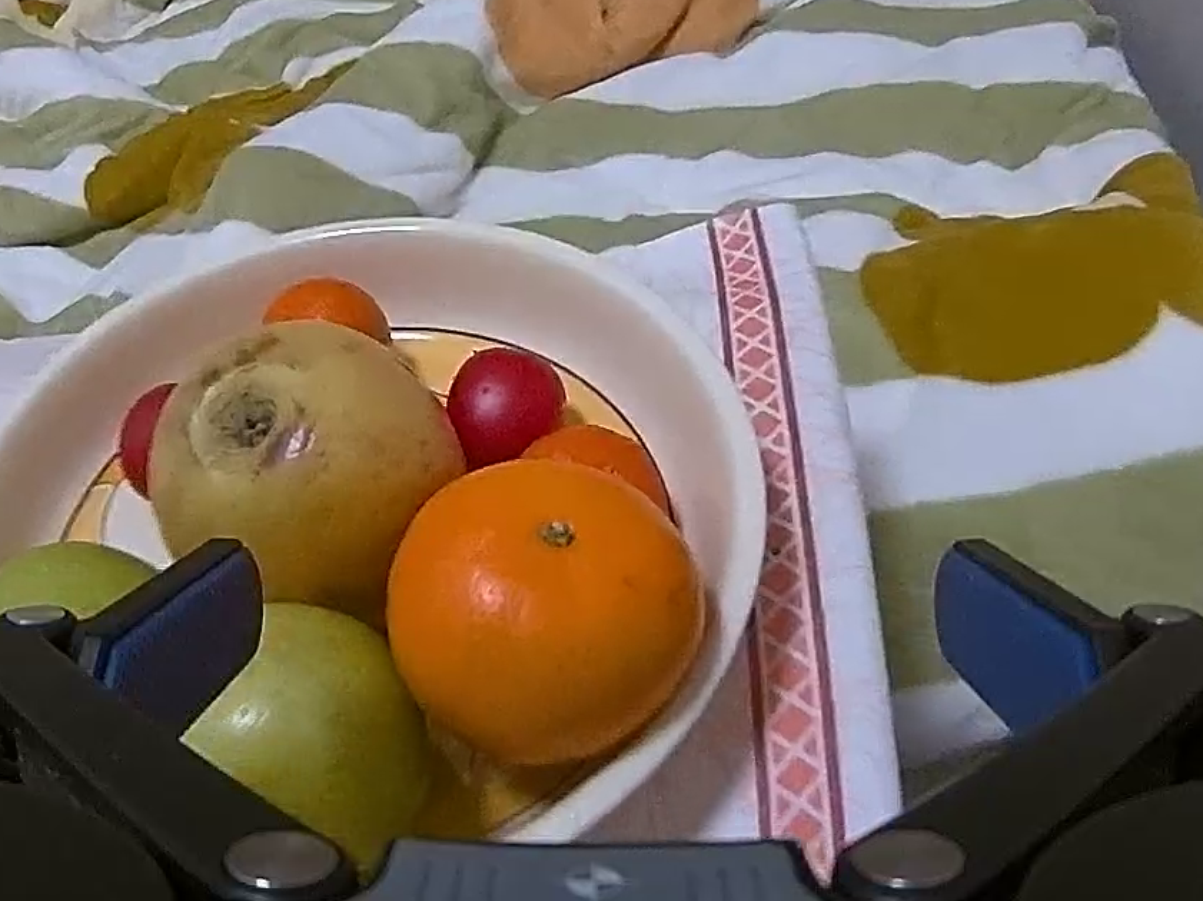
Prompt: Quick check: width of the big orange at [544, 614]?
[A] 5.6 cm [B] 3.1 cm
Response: A

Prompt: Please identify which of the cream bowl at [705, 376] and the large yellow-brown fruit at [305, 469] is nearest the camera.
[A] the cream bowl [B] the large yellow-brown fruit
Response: B

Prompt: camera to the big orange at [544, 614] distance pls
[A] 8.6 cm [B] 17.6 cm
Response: B

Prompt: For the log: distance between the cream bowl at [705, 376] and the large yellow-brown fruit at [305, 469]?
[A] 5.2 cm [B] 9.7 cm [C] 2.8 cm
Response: B

